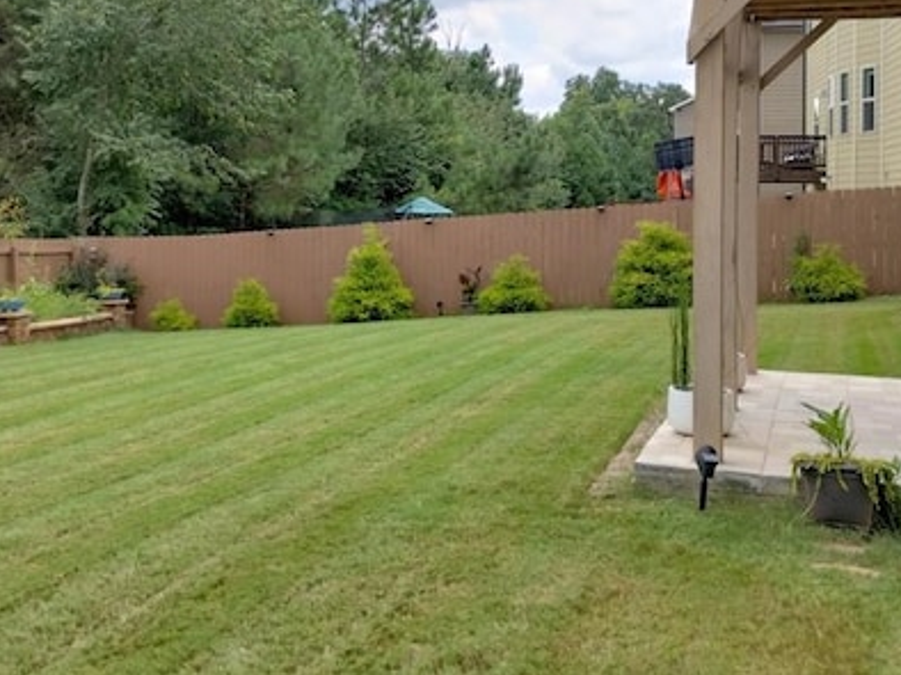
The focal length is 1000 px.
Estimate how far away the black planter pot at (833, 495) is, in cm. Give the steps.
Opposite edges: (805, 500), (874, 500)
Real size ≈ 27.2 cm
Size in the image = 874 - 805 = 69 px
Distance = focal length × real size / size in the image = 1000 × 27.2 / 69 = 394.2 cm
